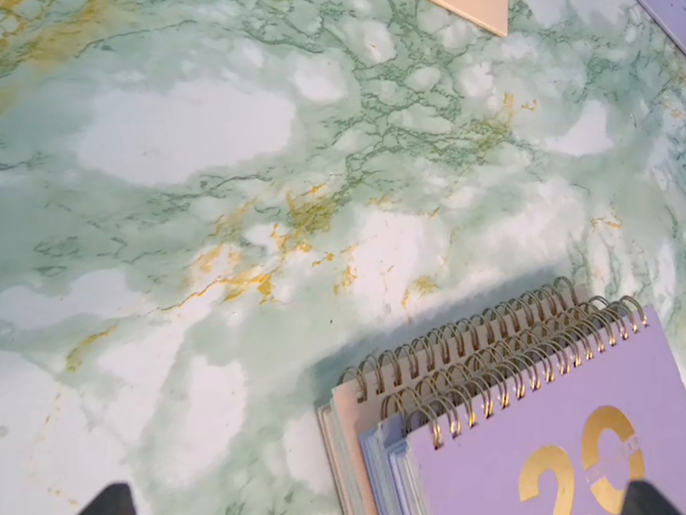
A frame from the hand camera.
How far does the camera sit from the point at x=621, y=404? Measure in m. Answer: 0.255 meters
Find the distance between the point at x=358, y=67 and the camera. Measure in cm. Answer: 27.9 centimeters
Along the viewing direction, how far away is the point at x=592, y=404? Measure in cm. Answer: 24.8 centimeters
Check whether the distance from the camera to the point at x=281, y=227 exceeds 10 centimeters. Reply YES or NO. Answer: YES
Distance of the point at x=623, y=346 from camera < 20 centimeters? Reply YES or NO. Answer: NO
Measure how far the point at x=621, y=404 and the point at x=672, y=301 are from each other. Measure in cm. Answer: 13.4 centimeters
